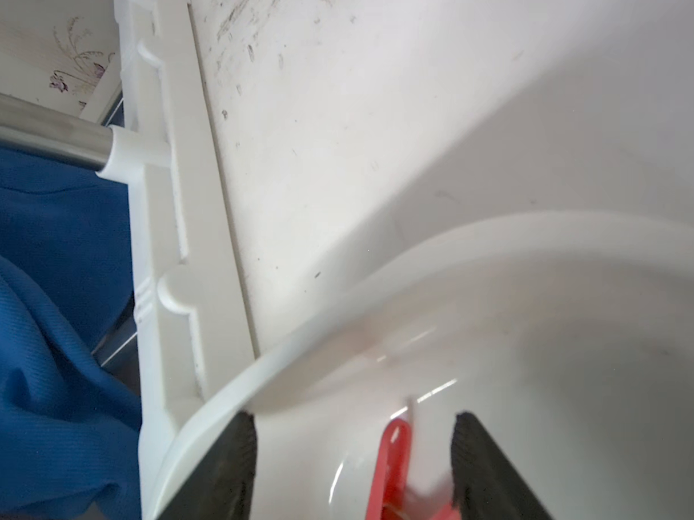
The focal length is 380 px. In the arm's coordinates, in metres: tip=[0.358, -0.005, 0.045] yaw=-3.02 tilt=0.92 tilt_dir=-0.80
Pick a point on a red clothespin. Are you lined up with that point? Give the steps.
Red clothespin: at (394, 492)
Where the gripper would land, going straight down: (426, 406)
Gap right in the picture ≈ -0.011 m
Gap up in the picture ≈ -0.025 m
Picture right, in the arm's axes = (cos(yaw), sin(yaw)) = (cos(-3.02), sin(-3.02)) = (-0.993, -0.121)
Picture up, in the arm's axes = (-sin(yaw), cos(yaw)) = (0.121, -0.993)
Move = gap right · picture right + gap up · picture up = -0.011 · (-0.993, -0.121) + (-0.025) · (0.121, -0.993) = (0.008, 0.026) m
Goal = tip + move = (0.358, -0.005) + (0.008, 0.026) = (0.366, 0.021) m
Distance to move = √(0.008² + 0.026²) = 0.027 m
Lined up (within 0.02 m)? 0.027 ≥ 0.02, so no
